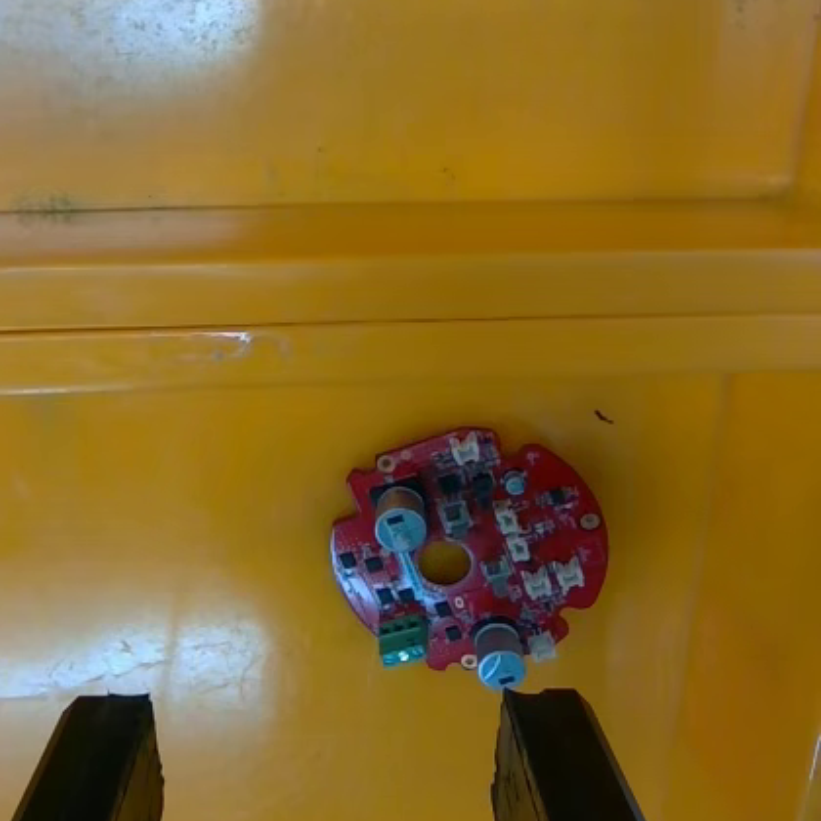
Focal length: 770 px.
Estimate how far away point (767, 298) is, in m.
0.179
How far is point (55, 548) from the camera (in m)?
0.259
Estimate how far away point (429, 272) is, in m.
0.173
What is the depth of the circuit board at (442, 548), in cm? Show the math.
Physical size ~ 9.3 cm
Edge pixels: (334, 524), (603, 585)
Size in the image = sqrt((603 - 334)**2 + (585 - 524)**2) = 276 px
Distance from the camera = focal length * physical size / size in the image = 770 * 9.3 / 276 = 25.9 cm
